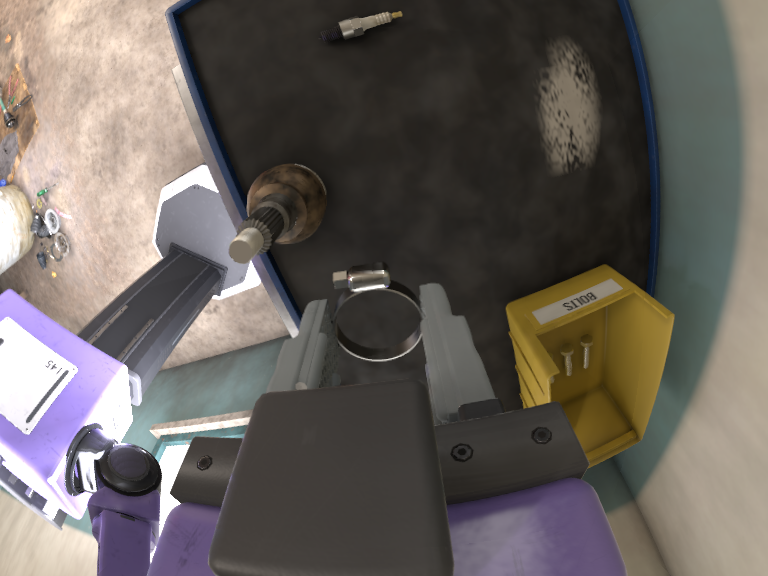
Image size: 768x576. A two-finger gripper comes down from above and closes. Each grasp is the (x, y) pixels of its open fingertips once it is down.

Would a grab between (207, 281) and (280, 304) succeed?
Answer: No

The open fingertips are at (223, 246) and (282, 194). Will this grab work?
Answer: Yes

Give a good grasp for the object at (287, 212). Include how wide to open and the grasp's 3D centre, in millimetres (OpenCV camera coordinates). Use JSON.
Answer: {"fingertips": [[223, 200], [301, 251]], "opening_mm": 61, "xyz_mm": [-77, -39, 198]}

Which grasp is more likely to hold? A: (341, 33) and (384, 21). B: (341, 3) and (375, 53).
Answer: B

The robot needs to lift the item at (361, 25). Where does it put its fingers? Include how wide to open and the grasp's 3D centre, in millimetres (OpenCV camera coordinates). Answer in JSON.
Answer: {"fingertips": [[355, 9], [369, 45]], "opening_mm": 39, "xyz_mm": [-18, -224, 223]}

